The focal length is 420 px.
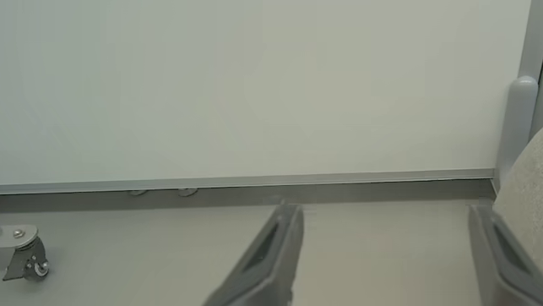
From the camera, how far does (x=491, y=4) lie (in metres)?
0.520

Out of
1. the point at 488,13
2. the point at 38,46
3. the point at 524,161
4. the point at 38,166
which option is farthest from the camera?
the point at 38,166

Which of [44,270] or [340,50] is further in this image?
[44,270]

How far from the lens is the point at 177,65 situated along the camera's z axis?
663 mm

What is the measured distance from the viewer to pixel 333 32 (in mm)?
587

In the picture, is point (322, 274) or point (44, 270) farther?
point (44, 270)

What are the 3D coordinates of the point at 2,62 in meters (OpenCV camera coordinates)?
(-0.384, -0.126, 0.720)

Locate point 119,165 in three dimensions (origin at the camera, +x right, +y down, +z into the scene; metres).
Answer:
(-0.252, 0.025, 0.785)

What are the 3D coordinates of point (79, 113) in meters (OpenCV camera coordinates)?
(-0.292, -0.057, 0.743)

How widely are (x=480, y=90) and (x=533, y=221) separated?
362mm

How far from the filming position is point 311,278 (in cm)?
63.1

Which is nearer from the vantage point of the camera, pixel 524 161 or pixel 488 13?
pixel 524 161

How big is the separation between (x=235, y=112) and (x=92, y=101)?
21.8 centimetres

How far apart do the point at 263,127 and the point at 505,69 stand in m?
0.373

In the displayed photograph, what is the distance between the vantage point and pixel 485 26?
0.535m

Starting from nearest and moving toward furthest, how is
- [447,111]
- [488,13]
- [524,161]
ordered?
[524,161], [488,13], [447,111]

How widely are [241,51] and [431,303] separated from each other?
447mm

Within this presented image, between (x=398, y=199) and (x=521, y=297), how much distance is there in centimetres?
70.8

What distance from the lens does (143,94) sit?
2.295 ft

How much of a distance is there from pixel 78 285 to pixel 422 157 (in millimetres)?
595

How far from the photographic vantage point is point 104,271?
0.738m

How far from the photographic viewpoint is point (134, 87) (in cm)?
69.6

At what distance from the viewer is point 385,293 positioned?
575 millimetres
